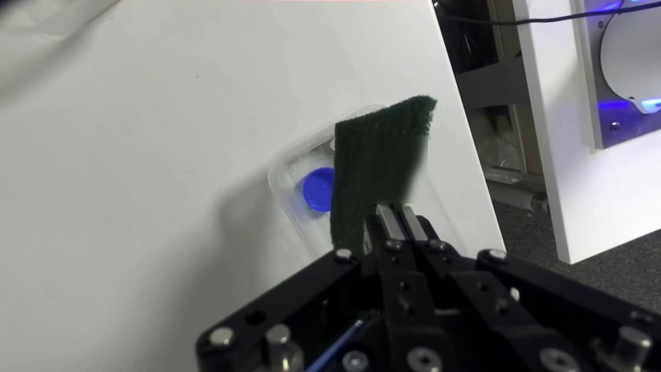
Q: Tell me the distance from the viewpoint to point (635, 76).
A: approx. 541 mm
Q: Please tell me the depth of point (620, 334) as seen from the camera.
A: approx. 96 mm
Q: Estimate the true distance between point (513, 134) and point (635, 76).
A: approx. 424 mm
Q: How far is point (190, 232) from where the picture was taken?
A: approx. 323 mm
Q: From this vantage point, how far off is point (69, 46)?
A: approx. 287 mm
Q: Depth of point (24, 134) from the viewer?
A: approx. 291 mm
